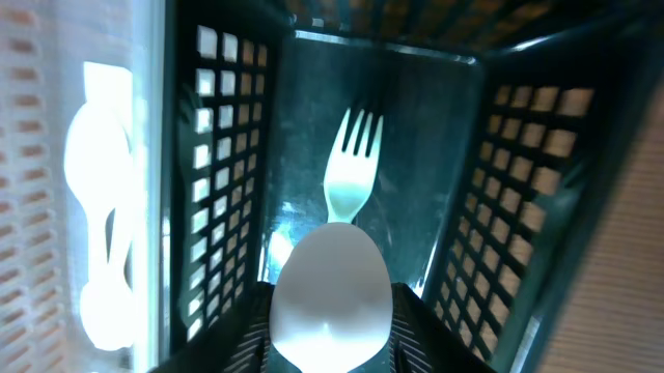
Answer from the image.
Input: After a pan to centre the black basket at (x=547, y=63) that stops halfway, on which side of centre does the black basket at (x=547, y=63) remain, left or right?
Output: Right.
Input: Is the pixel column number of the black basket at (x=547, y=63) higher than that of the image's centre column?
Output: Yes.
